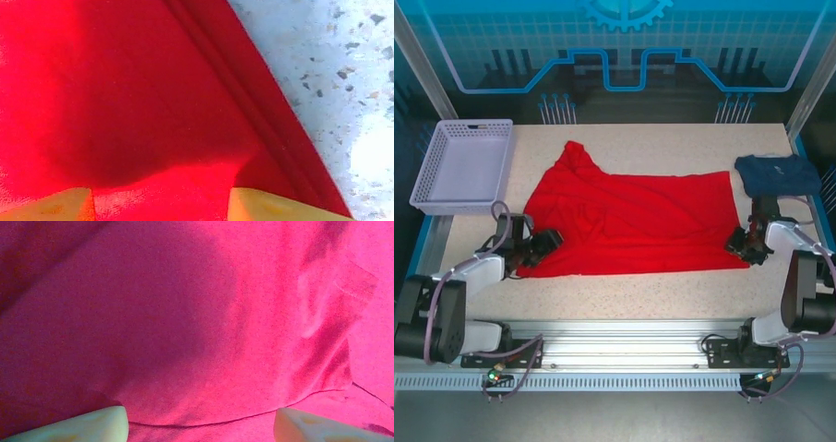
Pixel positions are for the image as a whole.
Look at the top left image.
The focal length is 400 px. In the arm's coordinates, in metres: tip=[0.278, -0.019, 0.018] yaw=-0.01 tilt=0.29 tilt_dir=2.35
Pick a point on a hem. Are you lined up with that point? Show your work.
Hem: pixel (210, 38)
Where the gripper would land: (166, 192)
Error right in the picture ≈ 0.010 m
Error up in the picture ≈ 0.039 m
Picture right, in the arm's axes = (cos(yaw), sin(yaw)) = (cos(-0.01), sin(-0.01)) = (1.000, -0.010)
Picture up, in the arm's axes = (-sin(yaw), cos(yaw)) = (0.010, 1.000)
Move = error right × picture right + error up × picture up = 0.010 × (1.000, -0.010) + 0.039 × (0.010, 1.000) = (0.010, 0.039) m
New position = tip + move = (0.278, -0.019) + (0.010, 0.039) = (0.288, 0.020) m
Length of the move = √(0.010² + 0.039²) = 0.040 m
Lined up (within 0.02 m)? 0.040 ≥ 0.02, so no
